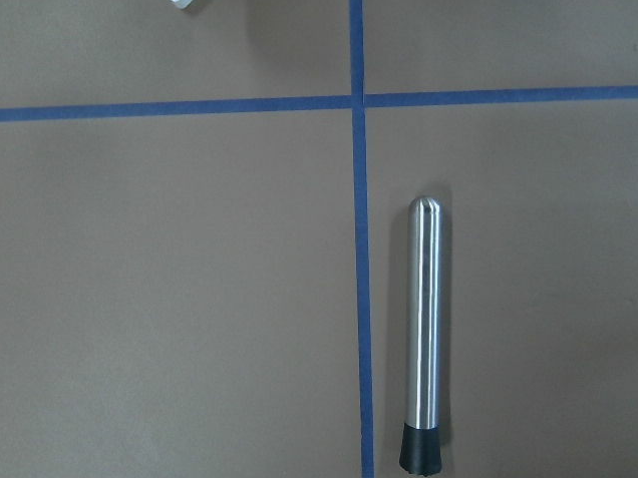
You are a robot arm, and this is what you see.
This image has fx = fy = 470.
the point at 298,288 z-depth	36 cm
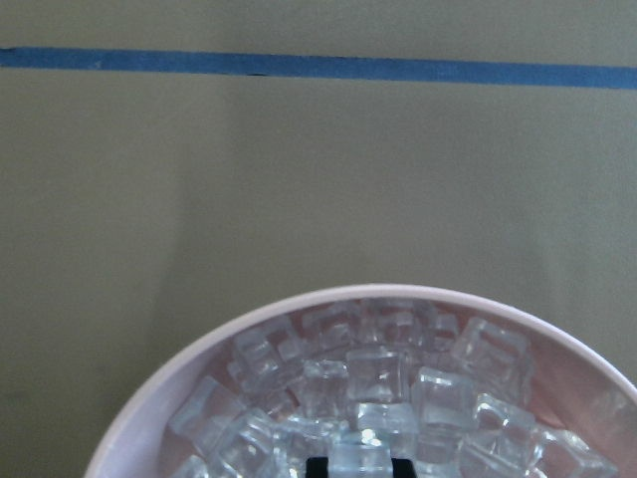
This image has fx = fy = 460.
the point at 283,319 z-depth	19 cm
